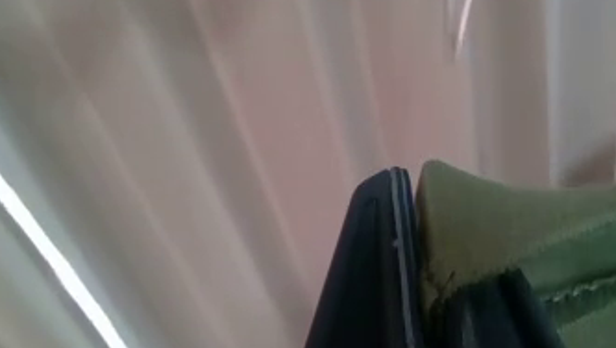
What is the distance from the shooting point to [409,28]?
30.25 inches

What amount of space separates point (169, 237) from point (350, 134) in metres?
0.263

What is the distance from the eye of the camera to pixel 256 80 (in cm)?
70.9

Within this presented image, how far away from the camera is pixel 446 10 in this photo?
77.7 cm

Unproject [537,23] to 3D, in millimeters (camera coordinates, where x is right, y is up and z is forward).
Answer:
(331, 219, 853)

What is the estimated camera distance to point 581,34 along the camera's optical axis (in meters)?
0.907

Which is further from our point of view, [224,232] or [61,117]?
[224,232]

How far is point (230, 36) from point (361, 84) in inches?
7.28

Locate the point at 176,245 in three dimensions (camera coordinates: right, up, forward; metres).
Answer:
(-0.163, -0.089, 0.768)

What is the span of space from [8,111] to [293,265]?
0.418m

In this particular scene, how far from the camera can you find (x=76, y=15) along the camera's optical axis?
0.602m

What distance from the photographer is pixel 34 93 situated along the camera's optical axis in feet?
2.021

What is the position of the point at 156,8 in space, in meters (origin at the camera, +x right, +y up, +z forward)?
(-0.149, 0.165, 0.627)

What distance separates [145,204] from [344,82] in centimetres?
28.1

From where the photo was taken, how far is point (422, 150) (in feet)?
2.855

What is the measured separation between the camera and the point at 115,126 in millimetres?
668

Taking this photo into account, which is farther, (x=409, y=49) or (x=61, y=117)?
(x=409, y=49)

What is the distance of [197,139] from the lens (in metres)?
0.704

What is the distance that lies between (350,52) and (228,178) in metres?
0.214

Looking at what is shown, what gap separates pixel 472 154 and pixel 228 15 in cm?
44.3
